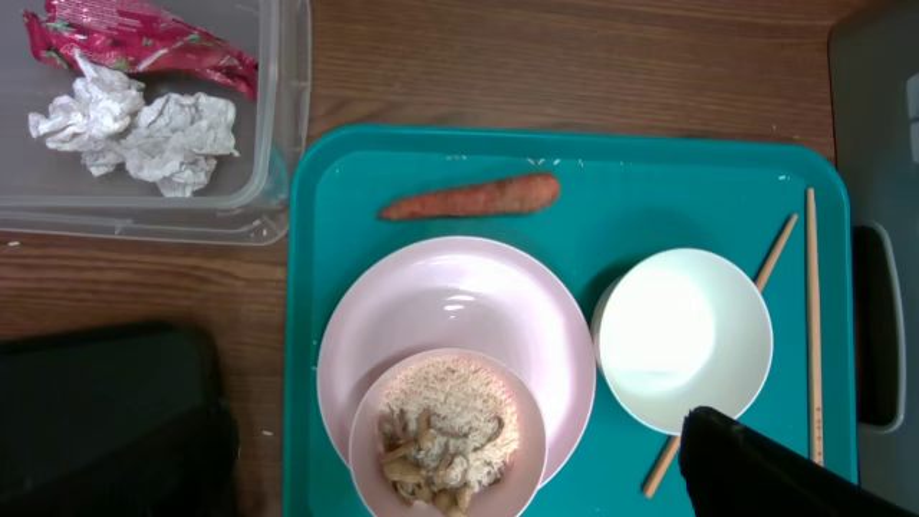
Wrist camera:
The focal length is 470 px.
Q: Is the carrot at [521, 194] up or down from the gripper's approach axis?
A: down
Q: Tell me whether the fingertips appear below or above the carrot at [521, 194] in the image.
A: below
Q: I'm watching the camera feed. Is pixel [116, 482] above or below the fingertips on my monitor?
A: below
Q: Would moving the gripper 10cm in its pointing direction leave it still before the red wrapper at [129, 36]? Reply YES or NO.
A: YES
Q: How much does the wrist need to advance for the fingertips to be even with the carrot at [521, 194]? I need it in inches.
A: 9.0
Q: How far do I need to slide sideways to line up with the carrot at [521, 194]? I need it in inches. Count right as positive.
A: 1.6
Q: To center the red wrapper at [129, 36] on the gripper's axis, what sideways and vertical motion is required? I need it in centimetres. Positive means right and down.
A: [-20.3, -7.1]
